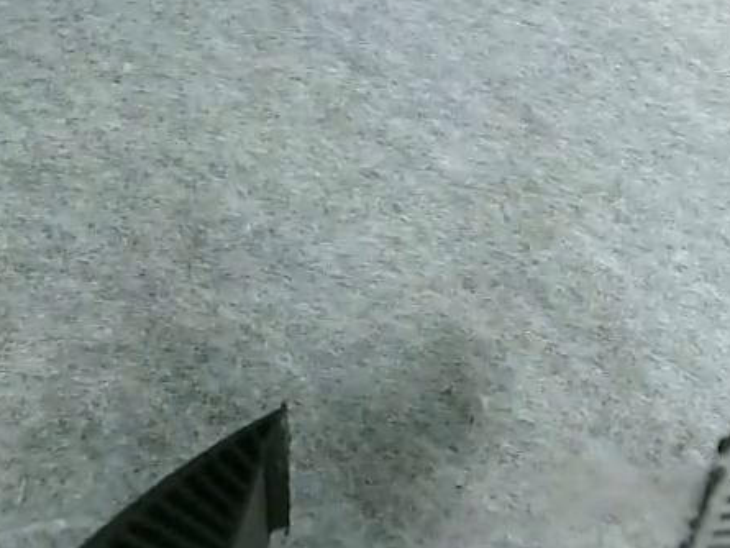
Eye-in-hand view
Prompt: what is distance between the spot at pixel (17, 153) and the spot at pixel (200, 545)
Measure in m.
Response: 0.164

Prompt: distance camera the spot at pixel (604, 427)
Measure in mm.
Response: 199

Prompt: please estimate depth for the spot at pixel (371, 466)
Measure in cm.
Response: 17.5

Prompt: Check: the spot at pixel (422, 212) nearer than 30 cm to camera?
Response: Yes

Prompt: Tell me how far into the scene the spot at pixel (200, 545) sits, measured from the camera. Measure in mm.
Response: 94

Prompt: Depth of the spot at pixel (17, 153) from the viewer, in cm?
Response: 21.7

